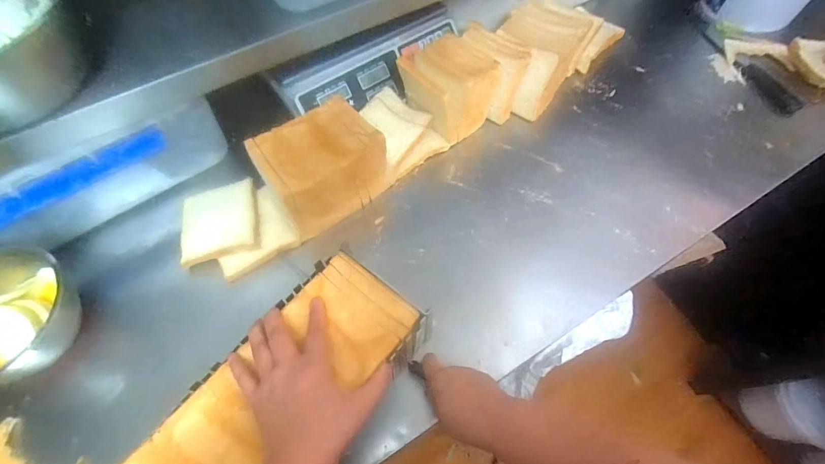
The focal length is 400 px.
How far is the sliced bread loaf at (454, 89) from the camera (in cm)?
66.9
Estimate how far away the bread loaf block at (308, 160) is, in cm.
58.8
